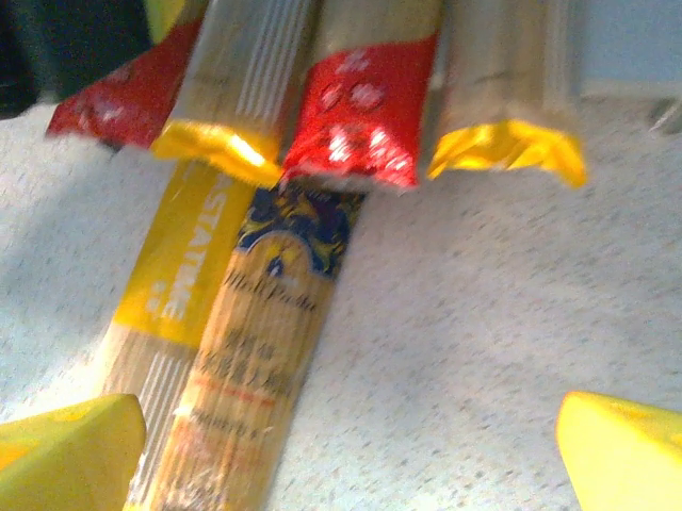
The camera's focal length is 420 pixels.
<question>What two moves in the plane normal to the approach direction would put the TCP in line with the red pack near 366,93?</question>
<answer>right: 1.1 centimeters / up: 5.3 centimeters</answer>
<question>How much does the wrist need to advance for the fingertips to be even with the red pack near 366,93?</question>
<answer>18.0 centimeters</answer>
